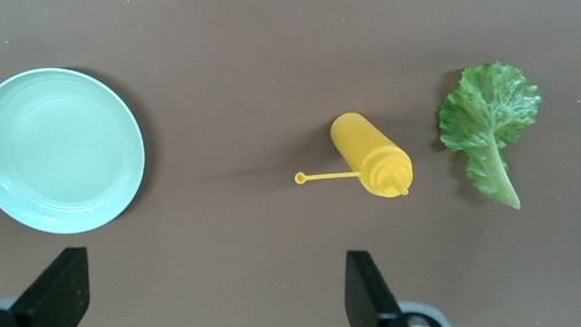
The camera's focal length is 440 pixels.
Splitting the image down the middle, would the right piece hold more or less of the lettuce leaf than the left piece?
more
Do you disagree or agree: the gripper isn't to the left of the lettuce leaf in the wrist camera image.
disagree
